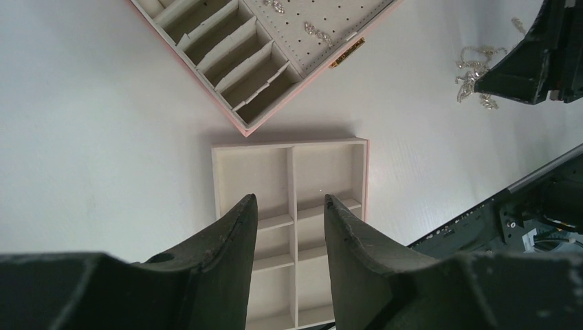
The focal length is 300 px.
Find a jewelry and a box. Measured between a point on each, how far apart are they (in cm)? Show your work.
Jewelry: at (322, 36), depth: about 24.0 cm
Box: at (249, 51), depth: about 24.2 cm
Gap across the image: about 6.1 cm
Depth gap = 24.2 - 24.0 = 0.2 cm
Distance = sqrt(gap across the image^2 + depth gap^2) = sqrt(6.1^2 + 0.2^2) = 6.1 cm
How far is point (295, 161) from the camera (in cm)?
33.1
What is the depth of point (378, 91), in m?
0.35
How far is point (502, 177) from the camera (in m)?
0.43
